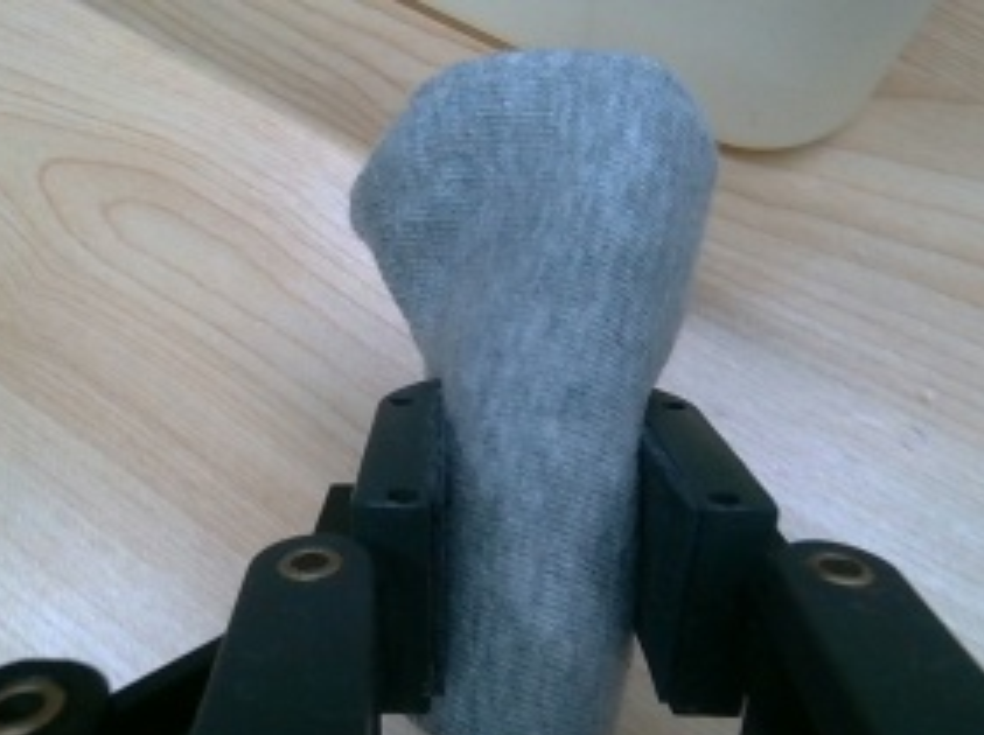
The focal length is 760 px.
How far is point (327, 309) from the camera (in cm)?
16.4
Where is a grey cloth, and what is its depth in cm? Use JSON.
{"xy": [534, 190], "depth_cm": 8.3}
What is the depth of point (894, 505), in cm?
14.3
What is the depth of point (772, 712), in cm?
6.9
